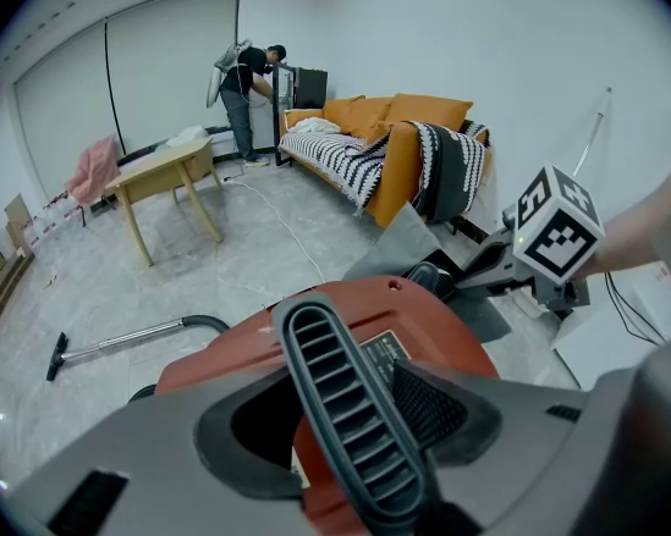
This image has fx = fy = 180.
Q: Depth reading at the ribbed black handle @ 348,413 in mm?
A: 58
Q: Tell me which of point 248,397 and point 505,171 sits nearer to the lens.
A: point 248,397
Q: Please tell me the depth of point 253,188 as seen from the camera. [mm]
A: 1410
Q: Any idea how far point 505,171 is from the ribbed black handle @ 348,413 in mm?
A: 1253
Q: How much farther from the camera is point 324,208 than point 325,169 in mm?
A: 232
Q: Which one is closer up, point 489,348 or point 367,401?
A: point 367,401
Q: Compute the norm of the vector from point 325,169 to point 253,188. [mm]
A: 790
